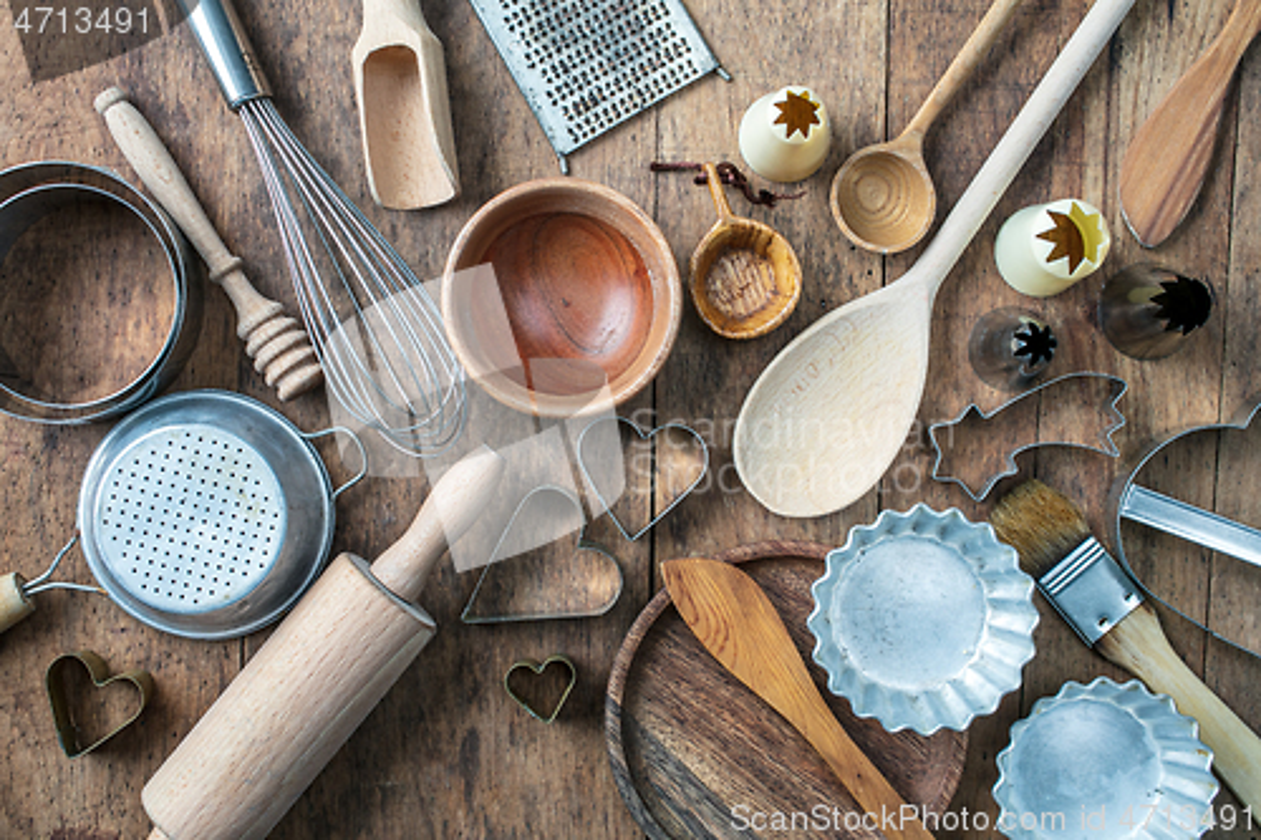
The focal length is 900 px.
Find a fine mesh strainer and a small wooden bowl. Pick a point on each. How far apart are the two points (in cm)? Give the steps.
Fine mesh strainer: pixel (208, 513), depth ~ 40.0 cm
Small wooden bowl: pixel (561, 298), depth ~ 41.0 cm
Offset in the image plane ~ 18.3 cm
Depth offset = 41.0 - 40.0 = 1.0 cm
Straight-line distance = sqrt(offset in the image plane**2 + depth offset**2) = sqrt(18.3**2 + 1.0**2) = 18.3 cm
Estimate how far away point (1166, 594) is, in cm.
43.7
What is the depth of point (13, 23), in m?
0.42
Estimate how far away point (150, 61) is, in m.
0.42
